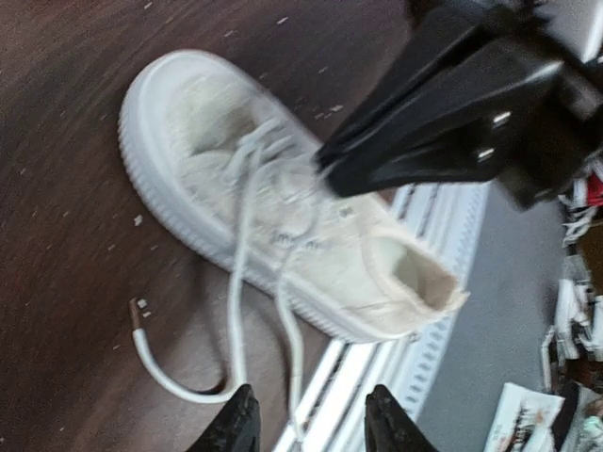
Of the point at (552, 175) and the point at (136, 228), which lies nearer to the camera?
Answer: The point at (552, 175)
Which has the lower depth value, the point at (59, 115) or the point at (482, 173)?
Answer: The point at (482, 173)
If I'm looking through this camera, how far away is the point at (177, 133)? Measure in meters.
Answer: 0.149 m
